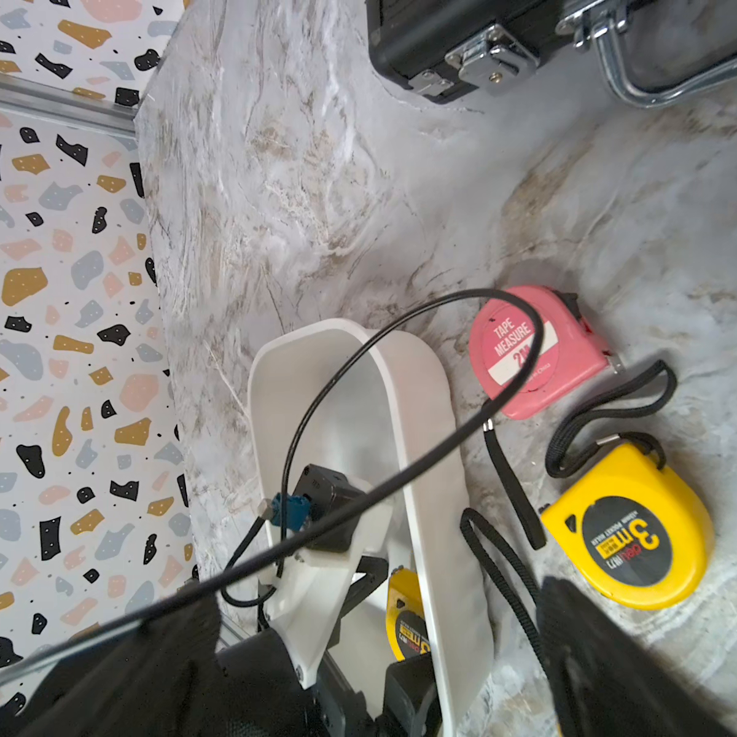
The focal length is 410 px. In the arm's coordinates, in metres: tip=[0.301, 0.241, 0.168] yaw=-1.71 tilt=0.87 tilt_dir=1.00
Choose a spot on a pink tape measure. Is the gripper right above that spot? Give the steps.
Pink tape measure: at (569, 355)
Going straight down, the gripper lands at: (599, 461)
Offset right in the image ≈ -0.017 m
Offset up in the image ≈ 0.042 m
Image right, in the arm's axes = (cos(yaw), sin(yaw)) = (cos(-1.71), sin(-1.71)) = (-0.139, -0.990)
Image up, in the arm's axes = (-sin(yaw), cos(yaw)) = (0.990, -0.139)
Move = offset right × image right + offset up × image up = -0.017 × (-0.139, -0.990) + 0.042 × (0.990, -0.139) = (0.044, 0.011) m
Target = tip + move = (0.301, 0.241) + (0.044, 0.011) = (0.345, 0.252) m
Distance to move = √(0.044² + 0.011²) = 0.045 m
Lined up (within 0.02 m)? 0.045 ≥ 0.02, so no
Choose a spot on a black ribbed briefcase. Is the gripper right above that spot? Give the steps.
Black ribbed briefcase: at (442, 38)
Going straight down, the gripper lands at: (599, 461)
Offset right in the image ≈ -0.062 m
Offset up in the image ≈ 0.170 m
Image right, in the arm's axes = (cos(yaw), sin(yaw)) = (cos(-1.71), sin(-1.71)) = (-0.139, -0.990)
Image up, in the arm's axes = (-sin(yaw), cos(yaw)) = (0.990, -0.139)
Move = offset right × image right + offset up × image up = -0.062 × (-0.139, -0.990) + 0.170 × (0.990, -0.139) = (0.177, 0.038) m
Target = tip + move = (0.301, 0.241) + (0.177, 0.038) = (0.478, 0.279) m
Distance to move = √(0.177² + 0.038²) = 0.181 m
Lined up (within 0.02 m)? 0.181 ≥ 0.02, so no
